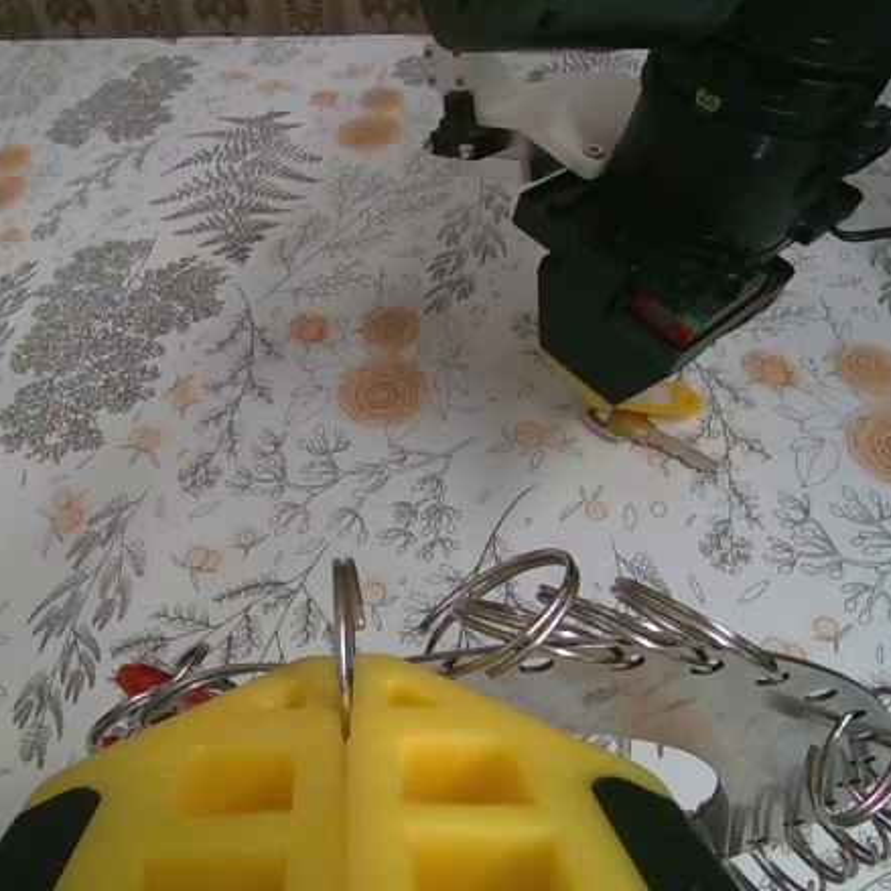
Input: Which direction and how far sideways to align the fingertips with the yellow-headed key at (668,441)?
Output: 0.131 m to the right
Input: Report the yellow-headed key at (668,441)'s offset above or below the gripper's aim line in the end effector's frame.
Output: 0.076 m down
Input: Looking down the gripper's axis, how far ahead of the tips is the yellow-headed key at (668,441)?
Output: 0.204 m
